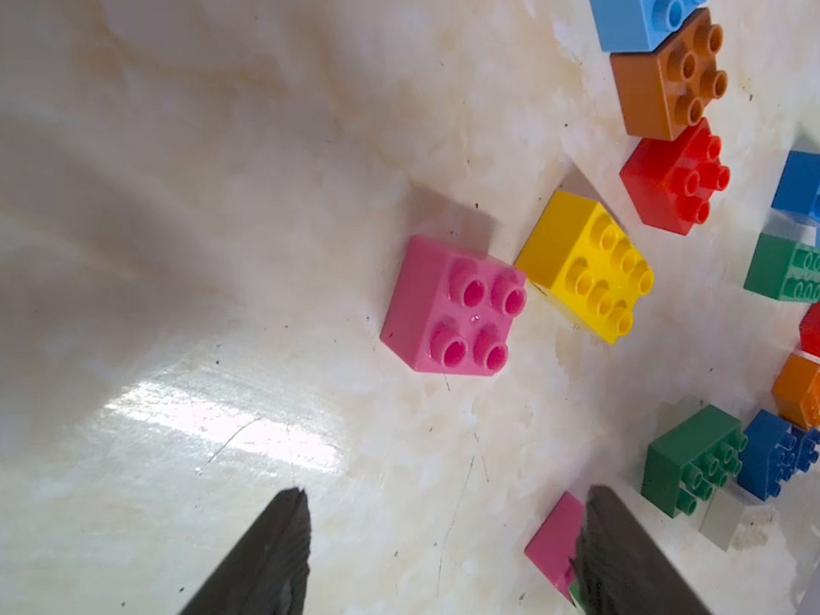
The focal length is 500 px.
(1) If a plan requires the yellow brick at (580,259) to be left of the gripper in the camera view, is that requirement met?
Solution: no
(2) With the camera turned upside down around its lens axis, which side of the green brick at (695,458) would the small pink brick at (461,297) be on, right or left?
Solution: right
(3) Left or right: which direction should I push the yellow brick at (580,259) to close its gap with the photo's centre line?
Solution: left
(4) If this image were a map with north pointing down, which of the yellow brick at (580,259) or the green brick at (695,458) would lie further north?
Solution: the green brick
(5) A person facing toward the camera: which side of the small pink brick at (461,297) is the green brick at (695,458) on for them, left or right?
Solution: left
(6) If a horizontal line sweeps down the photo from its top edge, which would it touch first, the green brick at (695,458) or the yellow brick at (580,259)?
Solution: the yellow brick
